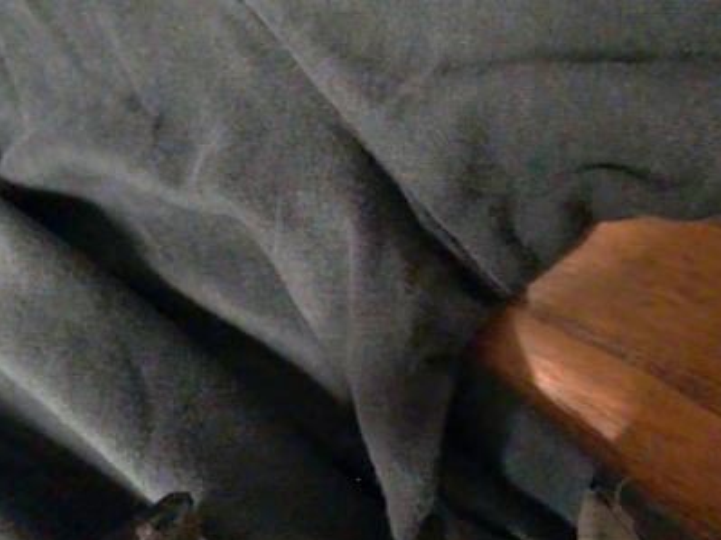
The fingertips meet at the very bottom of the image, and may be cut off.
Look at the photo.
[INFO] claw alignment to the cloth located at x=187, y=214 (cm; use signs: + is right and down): [-4.2, -4.0]
